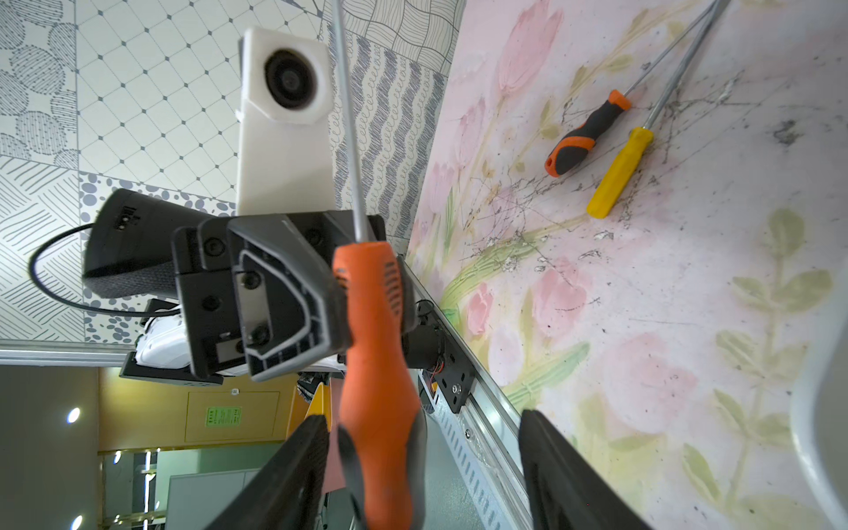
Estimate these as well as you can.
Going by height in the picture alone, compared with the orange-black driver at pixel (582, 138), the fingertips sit lower.
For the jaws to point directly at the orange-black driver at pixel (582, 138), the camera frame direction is up.
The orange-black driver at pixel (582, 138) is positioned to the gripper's right.
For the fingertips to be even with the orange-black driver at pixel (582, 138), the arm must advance 22.0 cm.
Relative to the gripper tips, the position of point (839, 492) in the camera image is lower.
